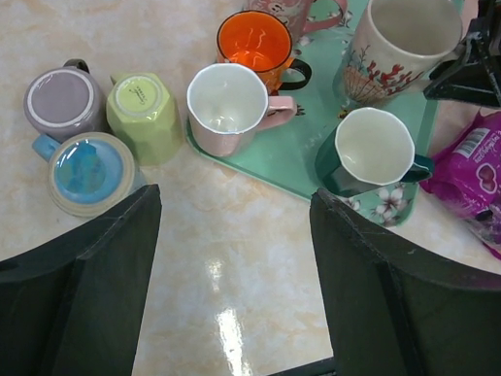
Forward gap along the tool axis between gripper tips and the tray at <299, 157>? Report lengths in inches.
9.0
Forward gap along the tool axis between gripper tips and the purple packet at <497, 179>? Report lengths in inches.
7.0
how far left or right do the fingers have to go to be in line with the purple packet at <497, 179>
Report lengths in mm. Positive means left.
-310
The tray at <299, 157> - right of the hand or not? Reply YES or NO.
YES.
